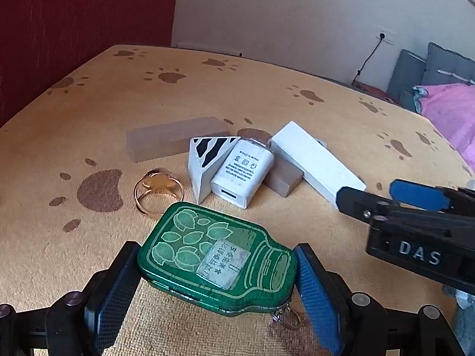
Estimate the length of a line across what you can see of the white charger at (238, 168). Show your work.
Actual span ≈ 3.0 cm
Endpoints: (225, 160), (261, 183)
Apparent span = √((261 − 225)² + (183 − 160)²) = 43 px
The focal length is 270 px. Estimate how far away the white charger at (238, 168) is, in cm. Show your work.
Depth = focal length × actual span ÷ apparent span = 270 × 3.0 ÷ 43 = 18.8 cm
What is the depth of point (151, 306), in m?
0.125
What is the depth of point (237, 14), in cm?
136.4
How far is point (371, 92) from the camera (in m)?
1.337
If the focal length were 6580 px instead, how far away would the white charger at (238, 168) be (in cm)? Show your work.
Depth = focal length × actual span ÷ apparent span = 6580 × 3.0 ÷ 43 = 459.1 cm
